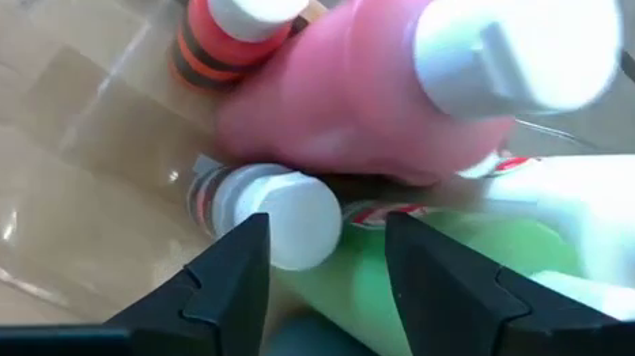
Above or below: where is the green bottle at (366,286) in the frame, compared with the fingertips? below
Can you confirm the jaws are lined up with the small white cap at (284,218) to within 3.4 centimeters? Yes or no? yes
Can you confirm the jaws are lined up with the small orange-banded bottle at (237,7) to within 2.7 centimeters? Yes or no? no
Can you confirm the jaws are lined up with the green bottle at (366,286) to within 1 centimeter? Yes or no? no
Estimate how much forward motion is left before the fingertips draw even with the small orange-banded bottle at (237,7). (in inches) 1.3 inches
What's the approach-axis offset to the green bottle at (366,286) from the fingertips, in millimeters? 10 millimeters
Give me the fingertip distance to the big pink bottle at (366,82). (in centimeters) 3.9 centimeters
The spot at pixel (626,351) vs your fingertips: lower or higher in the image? lower
